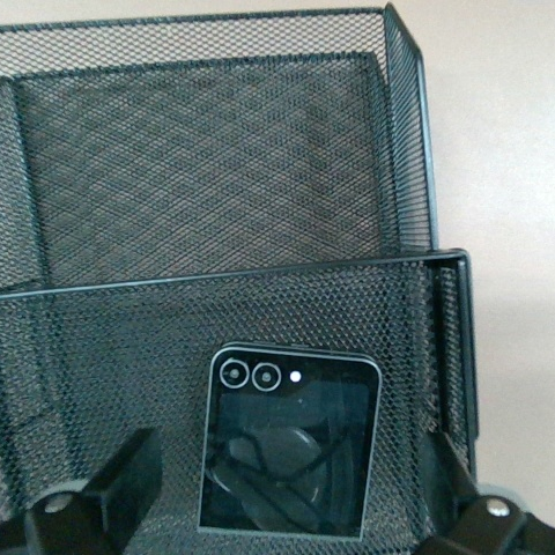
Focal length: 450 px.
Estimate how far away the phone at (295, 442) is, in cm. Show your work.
Physical span: about 7.1 cm
Endpoints: (204, 435), (373, 449)
Apparent span = sqrt((373 - 204)^2 + (449 - 435)^2) = 170 px
Depth = focal length * physical span / apparent span = 450 * 7.1 / 170 = 18.8 cm
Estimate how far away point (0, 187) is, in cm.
27.2
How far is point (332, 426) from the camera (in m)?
0.186
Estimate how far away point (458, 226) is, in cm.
32.6
